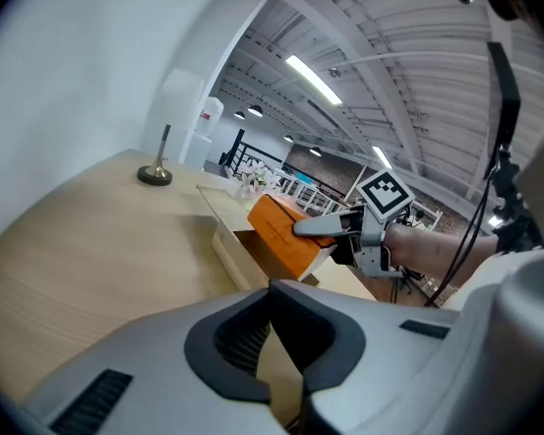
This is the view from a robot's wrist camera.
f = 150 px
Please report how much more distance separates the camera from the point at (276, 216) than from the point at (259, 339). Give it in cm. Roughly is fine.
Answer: About 17 cm
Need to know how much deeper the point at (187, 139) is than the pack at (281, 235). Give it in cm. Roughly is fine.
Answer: About 73 cm
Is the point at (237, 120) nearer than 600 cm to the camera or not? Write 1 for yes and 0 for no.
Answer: 1
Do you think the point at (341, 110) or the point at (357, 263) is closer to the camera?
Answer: The point at (357, 263)
